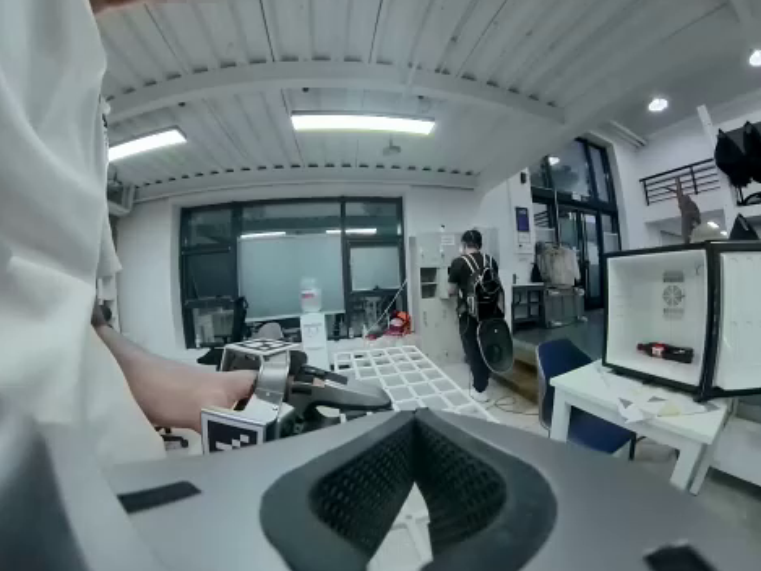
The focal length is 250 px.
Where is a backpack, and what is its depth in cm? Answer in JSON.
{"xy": [472, 286], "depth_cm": 197.9}
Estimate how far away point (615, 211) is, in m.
4.692
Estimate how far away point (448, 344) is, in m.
3.162
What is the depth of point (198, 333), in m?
2.946
